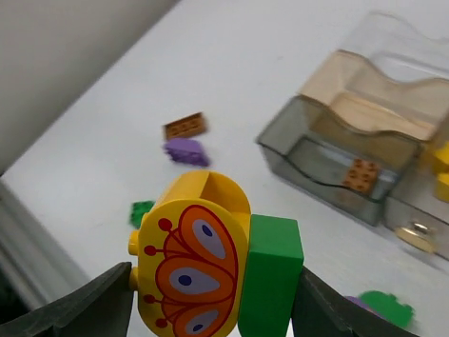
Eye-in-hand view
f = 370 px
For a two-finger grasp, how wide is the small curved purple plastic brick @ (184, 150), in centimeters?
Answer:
3.5 cm
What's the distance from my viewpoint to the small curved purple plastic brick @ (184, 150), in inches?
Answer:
19.9 in
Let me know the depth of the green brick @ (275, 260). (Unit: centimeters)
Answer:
12.7 cm
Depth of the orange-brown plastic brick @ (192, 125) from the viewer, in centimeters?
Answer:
55.3 cm
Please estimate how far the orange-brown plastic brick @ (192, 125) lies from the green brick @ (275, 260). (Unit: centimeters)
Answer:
46.0 cm
